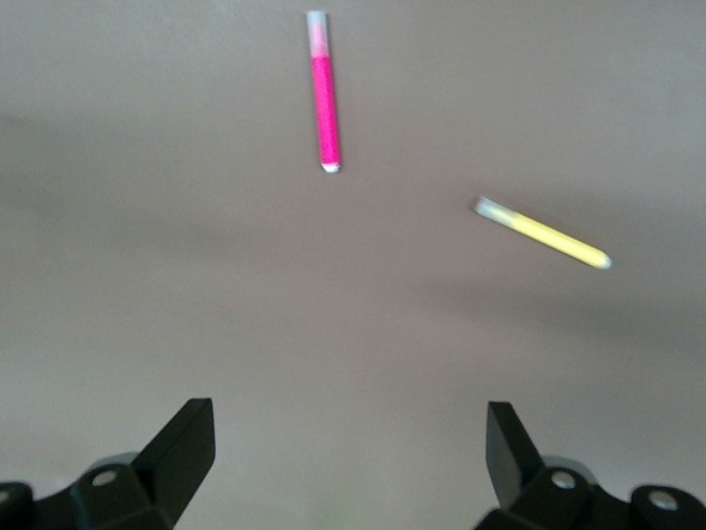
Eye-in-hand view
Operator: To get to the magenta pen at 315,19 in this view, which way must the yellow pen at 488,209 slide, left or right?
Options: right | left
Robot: left
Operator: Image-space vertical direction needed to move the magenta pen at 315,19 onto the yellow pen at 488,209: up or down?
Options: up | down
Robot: down
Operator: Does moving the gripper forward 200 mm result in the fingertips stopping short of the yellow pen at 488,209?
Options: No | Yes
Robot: Yes
